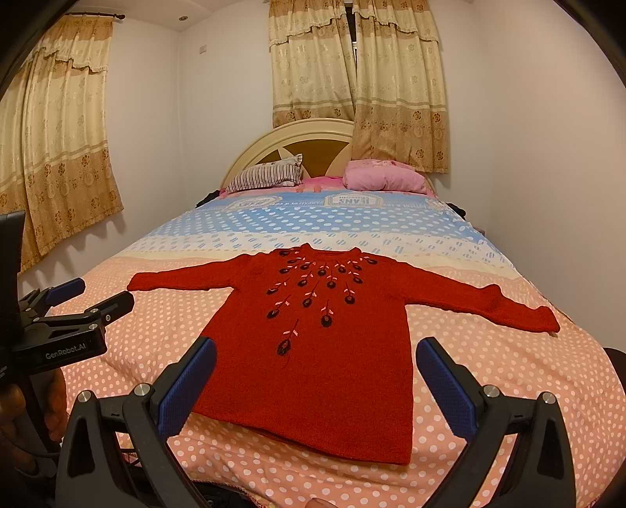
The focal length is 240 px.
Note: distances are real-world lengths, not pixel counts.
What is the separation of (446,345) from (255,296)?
0.375m

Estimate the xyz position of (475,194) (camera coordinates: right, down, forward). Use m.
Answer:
(1.445, -0.679, 1.750)

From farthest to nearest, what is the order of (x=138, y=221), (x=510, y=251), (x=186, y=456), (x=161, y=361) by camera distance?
(x=138, y=221) > (x=510, y=251) > (x=161, y=361) > (x=186, y=456)

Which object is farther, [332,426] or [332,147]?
[332,147]

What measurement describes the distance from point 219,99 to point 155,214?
1.289 meters

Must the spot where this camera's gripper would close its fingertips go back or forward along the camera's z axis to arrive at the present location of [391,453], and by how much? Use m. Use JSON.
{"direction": "forward", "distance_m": 0.079}

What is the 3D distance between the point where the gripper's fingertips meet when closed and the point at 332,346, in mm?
246

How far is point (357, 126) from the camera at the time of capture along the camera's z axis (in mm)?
1670

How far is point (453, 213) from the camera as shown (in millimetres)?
1045

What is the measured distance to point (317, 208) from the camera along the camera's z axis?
109.2 centimetres

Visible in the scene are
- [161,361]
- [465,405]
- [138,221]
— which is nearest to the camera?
[465,405]

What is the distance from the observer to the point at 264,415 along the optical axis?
0.265 m

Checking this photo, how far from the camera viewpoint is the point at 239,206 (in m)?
1.321

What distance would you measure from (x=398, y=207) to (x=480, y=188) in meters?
1.321

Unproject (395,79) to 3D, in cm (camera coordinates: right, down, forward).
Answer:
(64.8, -154.4, 141.4)

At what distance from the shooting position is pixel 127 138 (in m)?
1.357

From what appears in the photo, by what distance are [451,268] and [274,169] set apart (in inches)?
63.47

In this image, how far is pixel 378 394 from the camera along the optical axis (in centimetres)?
28.0

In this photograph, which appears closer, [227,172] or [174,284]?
[174,284]

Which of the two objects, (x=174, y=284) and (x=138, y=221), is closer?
(x=174, y=284)

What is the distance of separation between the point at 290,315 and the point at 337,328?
9.1cm

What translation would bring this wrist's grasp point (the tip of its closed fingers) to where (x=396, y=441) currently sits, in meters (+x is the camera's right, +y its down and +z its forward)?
(0.095, 0.168, 0.091)

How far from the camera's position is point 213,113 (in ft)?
6.104

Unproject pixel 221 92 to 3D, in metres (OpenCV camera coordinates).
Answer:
(-0.920, -1.738, 1.746)

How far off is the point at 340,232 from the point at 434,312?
1.577 feet

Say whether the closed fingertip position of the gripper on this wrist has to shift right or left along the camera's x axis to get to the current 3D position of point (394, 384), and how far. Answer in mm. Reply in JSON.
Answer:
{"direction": "right", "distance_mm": 107}

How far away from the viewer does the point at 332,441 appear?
0.231 meters
